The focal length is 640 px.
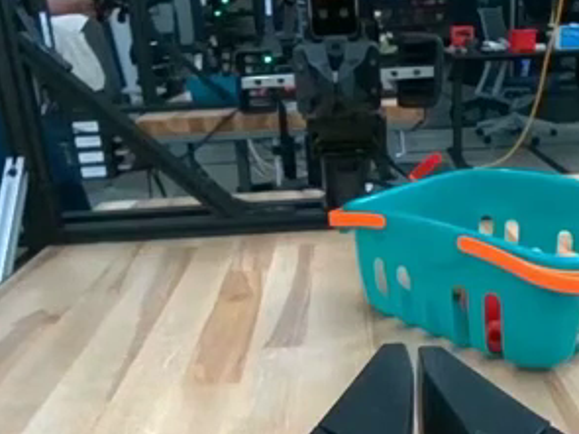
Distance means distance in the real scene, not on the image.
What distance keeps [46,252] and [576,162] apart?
4.038m

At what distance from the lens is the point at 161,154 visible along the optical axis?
74.9 cm

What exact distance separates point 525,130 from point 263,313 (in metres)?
4.661

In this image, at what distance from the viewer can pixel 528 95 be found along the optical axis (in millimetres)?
4819

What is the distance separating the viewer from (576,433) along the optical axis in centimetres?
35.2

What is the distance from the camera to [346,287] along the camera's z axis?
59.4 cm

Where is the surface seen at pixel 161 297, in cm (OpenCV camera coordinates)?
(-11.6, 7.6, 61.0)

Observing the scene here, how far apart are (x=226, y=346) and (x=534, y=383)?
0.773ft

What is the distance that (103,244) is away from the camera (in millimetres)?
785

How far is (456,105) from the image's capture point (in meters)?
4.426

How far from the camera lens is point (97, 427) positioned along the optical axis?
1.369 ft

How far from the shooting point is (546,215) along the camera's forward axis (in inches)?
21.26

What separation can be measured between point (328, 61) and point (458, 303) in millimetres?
243

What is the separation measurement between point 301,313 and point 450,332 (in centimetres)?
13.9

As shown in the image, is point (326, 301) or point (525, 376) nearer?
point (525, 376)

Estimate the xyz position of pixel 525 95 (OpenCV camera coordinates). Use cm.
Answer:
(183.3, -94.9, 482.4)

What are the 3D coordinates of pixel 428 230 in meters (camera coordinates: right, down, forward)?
(0.097, 0.009, 0.435)

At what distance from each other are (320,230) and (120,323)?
0.912 feet

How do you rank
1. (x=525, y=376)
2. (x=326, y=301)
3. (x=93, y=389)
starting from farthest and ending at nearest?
(x=326, y=301), (x=93, y=389), (x=525, y=376)

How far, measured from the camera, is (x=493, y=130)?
4.913 meters

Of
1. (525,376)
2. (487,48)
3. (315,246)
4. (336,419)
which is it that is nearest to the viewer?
(336,419)

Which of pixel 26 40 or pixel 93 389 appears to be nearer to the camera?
pixel 93 389
